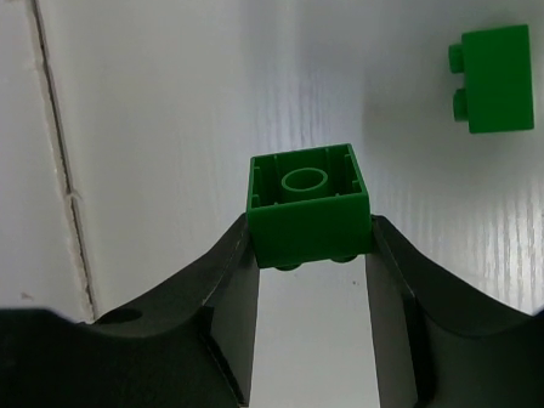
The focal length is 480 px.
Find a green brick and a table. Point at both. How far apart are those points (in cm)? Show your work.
Green brick: pixel (309, 198), depth ≈ 13.1 cm
Table: pixel (169, 6), depth ≈ 20.5 cm
Gap in the image plane ≈ 9.8 cm
Depth gap = 20.5 − 13.1 = 7.4 cm
Distance = √(gap in the image plane² + depth gap²) = √(9.8² + 7.4²) = 12.3 cm
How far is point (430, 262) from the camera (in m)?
0.10
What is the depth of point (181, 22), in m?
0.20
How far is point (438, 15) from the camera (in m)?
0.17
